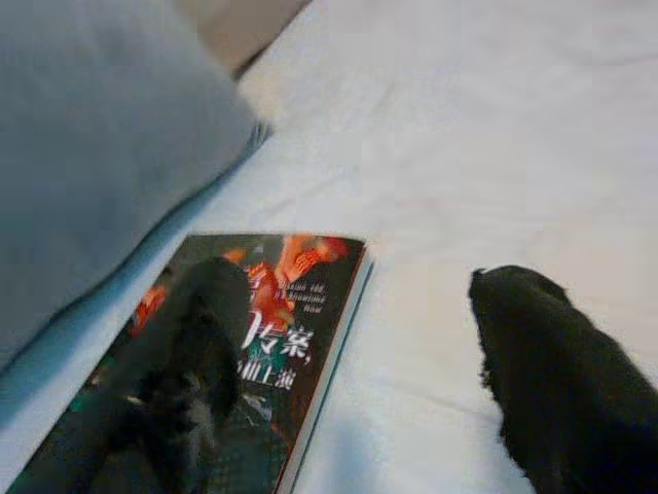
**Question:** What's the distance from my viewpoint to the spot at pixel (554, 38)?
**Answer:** About 36.9 centimeters

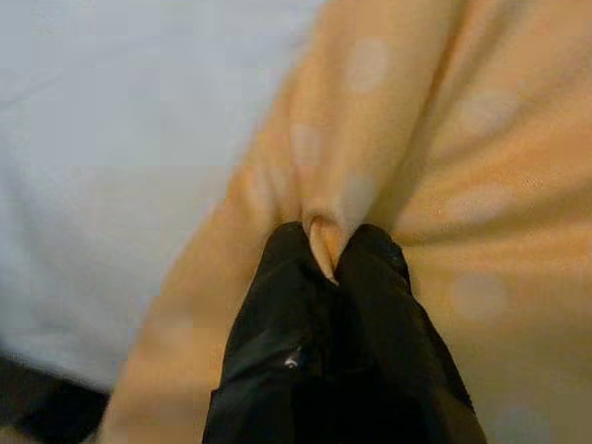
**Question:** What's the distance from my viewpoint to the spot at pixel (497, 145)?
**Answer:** About 8.7 centimeters

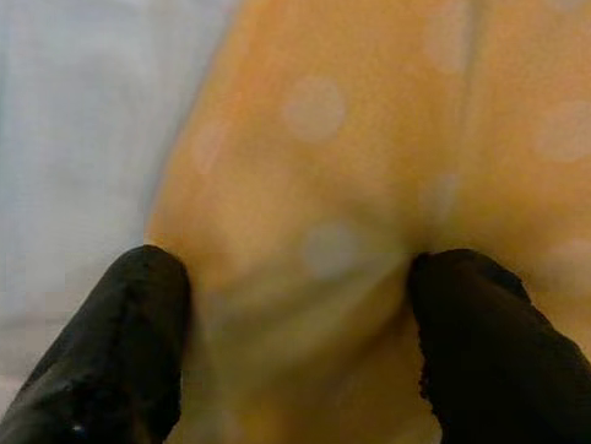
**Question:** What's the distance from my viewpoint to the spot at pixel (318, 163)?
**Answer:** About 8.6 centimeters

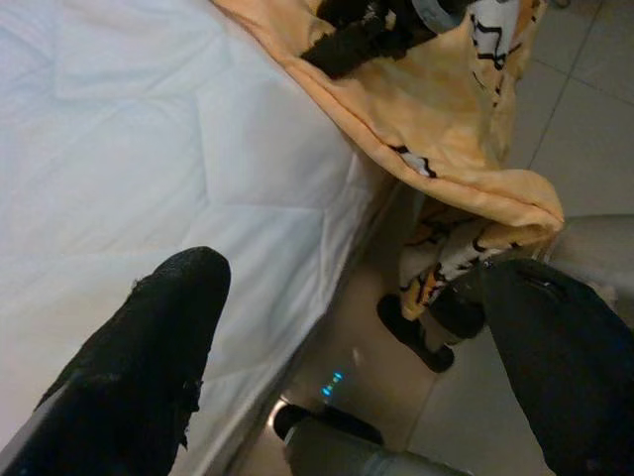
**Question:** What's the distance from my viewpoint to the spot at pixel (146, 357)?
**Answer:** About 6.3 centimeters

